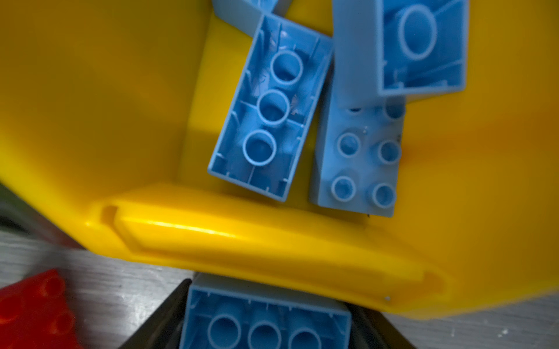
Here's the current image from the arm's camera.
> Which way should the red lego at x=37, y=319 slide to reach the farther side edge of the photo, right or left?
right
> If someone pokes the left side of the red lego at x=37, y=319 from the camera's perspective, does it slide closer or farther with respect to the blue brick at x=241, y=314?
closer
